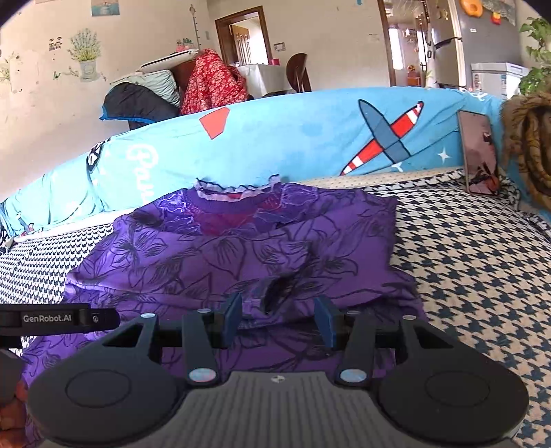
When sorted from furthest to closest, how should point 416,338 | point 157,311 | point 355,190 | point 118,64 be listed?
point 118,64
point 355,190
point 157,311
point 416,338

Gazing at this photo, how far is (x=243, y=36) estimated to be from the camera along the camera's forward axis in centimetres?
332.3

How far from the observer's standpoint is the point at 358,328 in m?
0.080

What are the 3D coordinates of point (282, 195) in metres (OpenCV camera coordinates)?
(0.008, -0.067, 0.387)

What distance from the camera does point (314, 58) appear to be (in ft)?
10.057

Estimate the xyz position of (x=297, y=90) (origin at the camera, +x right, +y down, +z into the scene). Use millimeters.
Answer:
(159, -1158, 1756)

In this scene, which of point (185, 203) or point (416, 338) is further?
point (185, 203)

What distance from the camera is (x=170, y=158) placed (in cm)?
46.2

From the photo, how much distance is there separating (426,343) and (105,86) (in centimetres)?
217.8

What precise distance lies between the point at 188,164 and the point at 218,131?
0.087 meters

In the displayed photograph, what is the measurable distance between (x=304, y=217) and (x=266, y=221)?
0.053 metres

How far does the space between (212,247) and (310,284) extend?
0.440 ft

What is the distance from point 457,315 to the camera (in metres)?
0.181

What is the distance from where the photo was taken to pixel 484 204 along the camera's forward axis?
1.011 ft

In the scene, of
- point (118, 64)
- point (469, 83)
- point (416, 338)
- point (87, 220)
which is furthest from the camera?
point (118, 64)

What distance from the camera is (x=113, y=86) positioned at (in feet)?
4.128

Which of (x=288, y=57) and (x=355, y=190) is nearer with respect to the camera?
(x=355, y=190)

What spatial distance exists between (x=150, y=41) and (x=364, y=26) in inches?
112.07

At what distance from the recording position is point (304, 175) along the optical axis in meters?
0.440

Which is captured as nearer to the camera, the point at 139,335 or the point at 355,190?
the point at 139,335

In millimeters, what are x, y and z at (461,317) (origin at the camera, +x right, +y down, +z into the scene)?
(165, 70, 178)

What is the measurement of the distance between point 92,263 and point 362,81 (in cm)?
386.5

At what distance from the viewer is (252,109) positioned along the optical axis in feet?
1.384
